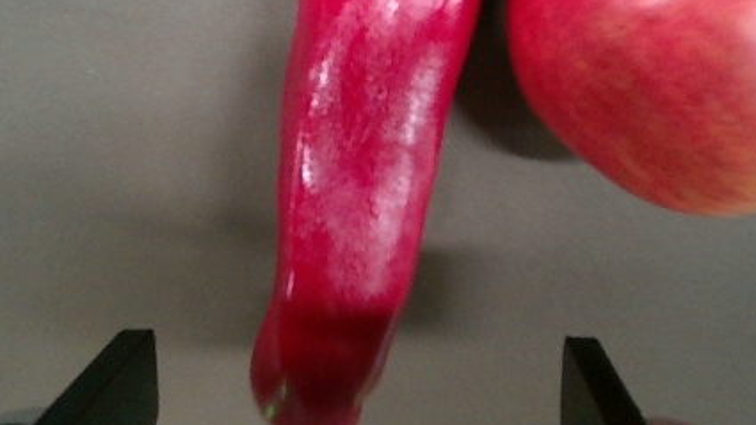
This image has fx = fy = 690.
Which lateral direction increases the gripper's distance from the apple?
Left
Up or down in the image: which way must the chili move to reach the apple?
Up
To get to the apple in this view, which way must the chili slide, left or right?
Right
